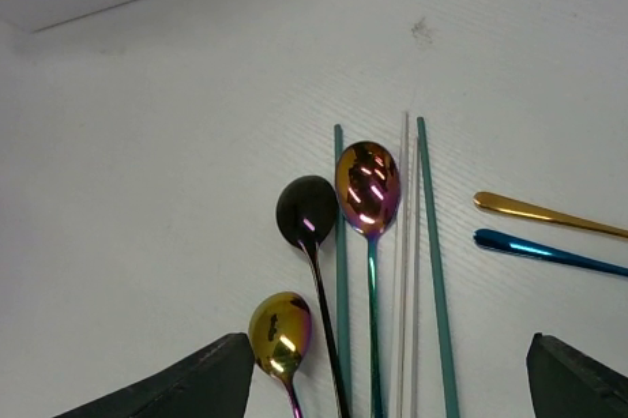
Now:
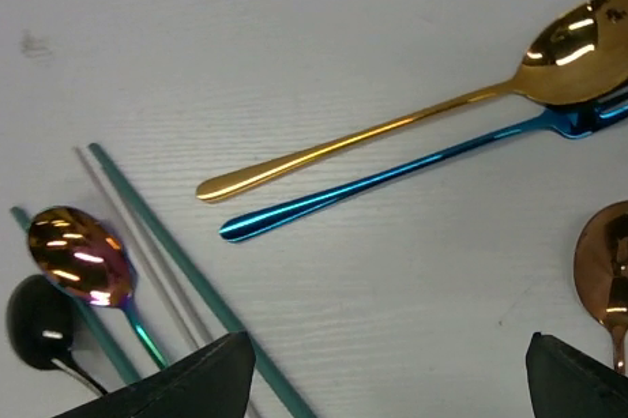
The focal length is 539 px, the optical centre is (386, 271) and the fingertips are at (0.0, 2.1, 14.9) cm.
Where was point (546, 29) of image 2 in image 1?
out of view
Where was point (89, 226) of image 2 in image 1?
[392, 173]
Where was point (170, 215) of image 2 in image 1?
[444, 199]
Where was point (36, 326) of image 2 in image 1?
[303, 210]
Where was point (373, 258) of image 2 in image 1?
[573, 321]
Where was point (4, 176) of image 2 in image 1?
[344, 100]
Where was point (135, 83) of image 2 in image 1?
[476, 96]
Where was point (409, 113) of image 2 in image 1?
out of view
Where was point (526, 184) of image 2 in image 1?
out of view
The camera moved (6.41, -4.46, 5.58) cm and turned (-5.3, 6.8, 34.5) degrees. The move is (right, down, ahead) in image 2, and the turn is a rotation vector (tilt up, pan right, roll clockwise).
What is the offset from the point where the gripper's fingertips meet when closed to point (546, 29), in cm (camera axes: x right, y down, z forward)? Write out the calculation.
In image 1: out of view, so can't triangulate
Depth ≈ 22.4 cm
Right of the camera ≈ 6.8 cm
Down from the camera ≈ -10.2 cm
From the fingertips = (right, down, depth) - fingertips = (6.8, -10.2, 22.4) - (0.0, 2.1, 14.9) = (6.8, -12.3, 7.5) cm
Between the fingers? no
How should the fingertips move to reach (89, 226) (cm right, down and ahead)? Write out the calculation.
In image 1: (392, 173)
Lens distortion: small
With the camera's turn undone = (392, 173) rotated by (5.3, -6.8, -34.5) degrees = (258, 155)
Parallax in x = 258 - 89 = 169 px
Pixels from centre = 258 - 386 = -128 px
Depth = (focal length * move right - pixels from centre * move ahead) / parallax = (539 * 6.41 - (-128) * 5.58) / 169 = (3454.99 - (-714.24)) / 169 = 4169.23 / 169 = 24.7 cm
Right of the camera ≈ -13.8 cm
Down from the camera ≈ -2.1 cm
From the fingertips = (right, down, depth) - fingertips = (-13.8, -2.1, 24.7) - (0.0, 2.1, 14.9) = (-13.8, -4.2, 9.8) cm
Between the fingers? no
